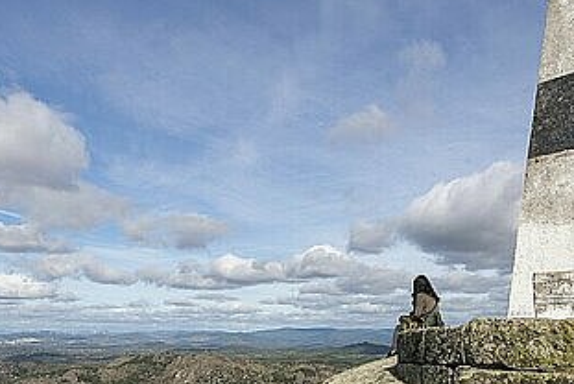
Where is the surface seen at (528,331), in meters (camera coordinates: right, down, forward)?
(1.42, 0.83, 3.78)

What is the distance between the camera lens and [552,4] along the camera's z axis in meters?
9.25

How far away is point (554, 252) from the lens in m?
8.29

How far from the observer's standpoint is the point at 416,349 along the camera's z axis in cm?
532

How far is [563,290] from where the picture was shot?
8.08 meters

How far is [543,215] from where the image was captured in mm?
8466

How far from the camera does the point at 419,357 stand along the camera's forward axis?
5.21 meters

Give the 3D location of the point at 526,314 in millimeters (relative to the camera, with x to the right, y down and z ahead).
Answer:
(3039, 1584, 8154)

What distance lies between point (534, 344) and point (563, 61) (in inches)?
246

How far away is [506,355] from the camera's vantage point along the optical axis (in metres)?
3.80

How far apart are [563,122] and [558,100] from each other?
1.10 feet

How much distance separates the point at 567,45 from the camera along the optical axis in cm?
900

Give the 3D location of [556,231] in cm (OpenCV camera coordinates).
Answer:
(343, 54, 835)

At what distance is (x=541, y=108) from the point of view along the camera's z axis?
896 cm

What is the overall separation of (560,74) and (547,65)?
0.26 metres
